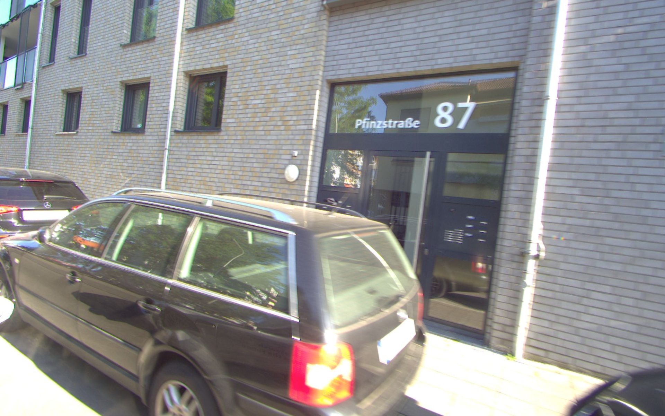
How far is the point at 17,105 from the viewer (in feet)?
40.8

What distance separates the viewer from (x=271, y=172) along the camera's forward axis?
5.97 meters

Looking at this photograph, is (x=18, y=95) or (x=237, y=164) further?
(x=18, y=95)

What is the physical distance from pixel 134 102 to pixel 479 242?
9.05m

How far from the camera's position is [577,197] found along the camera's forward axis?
3741 millimetres

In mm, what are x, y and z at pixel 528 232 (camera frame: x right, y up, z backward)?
(2247, -172, -3957)

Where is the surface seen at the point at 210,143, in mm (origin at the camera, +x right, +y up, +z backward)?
(-2463, 1426, -6817)

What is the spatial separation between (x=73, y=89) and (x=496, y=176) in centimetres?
1178

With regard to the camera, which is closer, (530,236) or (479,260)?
(530,236)

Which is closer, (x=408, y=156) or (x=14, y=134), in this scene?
(x=408, y=156)

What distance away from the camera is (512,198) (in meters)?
4.07

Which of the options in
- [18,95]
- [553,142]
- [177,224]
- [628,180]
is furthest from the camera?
[18,95]

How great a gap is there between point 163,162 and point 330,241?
685 cm

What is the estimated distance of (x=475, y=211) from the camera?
4.47 m

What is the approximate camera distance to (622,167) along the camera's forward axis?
3.56m

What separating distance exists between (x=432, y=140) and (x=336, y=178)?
7.42 feet

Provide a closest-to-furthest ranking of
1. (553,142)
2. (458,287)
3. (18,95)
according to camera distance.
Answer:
1. (553,142)
2. (458,287)
3. (18,95)

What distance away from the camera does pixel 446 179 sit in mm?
4682

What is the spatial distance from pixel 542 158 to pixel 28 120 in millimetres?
16434

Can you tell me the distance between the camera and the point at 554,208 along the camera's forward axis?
384 cm

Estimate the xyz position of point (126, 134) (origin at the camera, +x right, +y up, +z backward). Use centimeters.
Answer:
(-508, 195, -838)

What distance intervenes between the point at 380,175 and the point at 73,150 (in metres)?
8.78

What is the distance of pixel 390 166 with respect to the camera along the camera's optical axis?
8.64 meters
